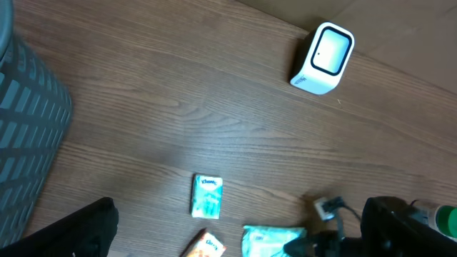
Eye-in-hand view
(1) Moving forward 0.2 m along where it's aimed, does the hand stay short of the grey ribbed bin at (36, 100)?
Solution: Nope
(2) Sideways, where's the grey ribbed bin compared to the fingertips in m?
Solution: 0.208 m to the left
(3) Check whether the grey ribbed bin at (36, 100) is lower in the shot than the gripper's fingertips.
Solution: Nope
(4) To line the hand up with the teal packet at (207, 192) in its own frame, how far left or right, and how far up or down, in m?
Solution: 0.040 m to the left, 0.214 m down
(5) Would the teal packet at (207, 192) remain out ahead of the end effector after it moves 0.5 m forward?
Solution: Nope
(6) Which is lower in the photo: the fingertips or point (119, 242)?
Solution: Point (119, 242)
